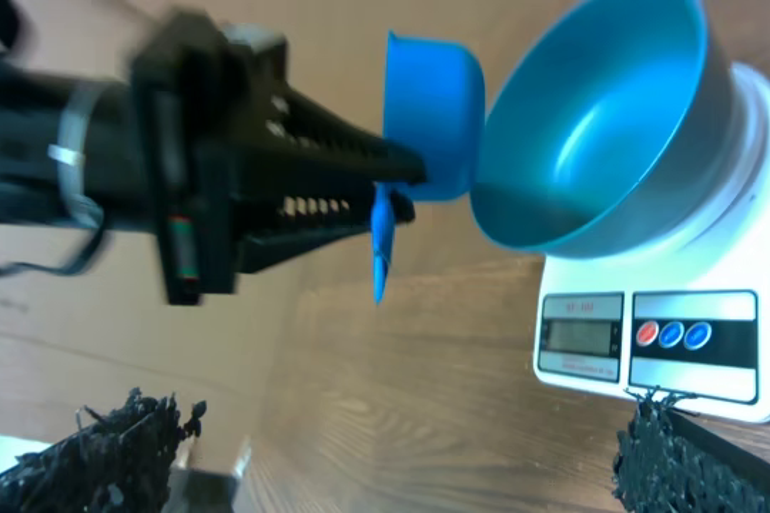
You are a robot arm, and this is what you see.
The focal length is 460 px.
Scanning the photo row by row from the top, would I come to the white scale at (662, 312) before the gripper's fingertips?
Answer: Yes.
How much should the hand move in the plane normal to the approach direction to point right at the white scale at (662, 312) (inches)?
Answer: You'd move 5.7 in right and 2.7 in down.
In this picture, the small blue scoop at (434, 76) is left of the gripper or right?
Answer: Hmm, right.
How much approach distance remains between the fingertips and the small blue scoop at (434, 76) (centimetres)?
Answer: 14.4 cm ahead.
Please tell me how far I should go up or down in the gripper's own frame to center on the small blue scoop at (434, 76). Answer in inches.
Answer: Go 2.3 in up.
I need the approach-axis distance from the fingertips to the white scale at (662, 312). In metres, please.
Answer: Estimated 0.155 m.
